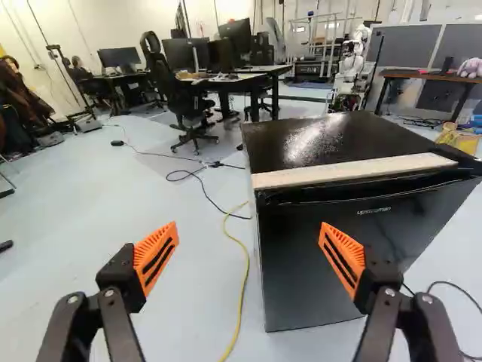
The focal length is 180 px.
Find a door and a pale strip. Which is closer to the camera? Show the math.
Door: pixel (316, 257), depth: about 45.2 cm
Pale strip: pixel (353, 170), depth: about 36.8 cm
Compare the depths: 36.8 < 45.2
Answer: pale strip
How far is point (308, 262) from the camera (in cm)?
46.2
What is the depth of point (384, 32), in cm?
236.8
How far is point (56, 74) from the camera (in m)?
4.12
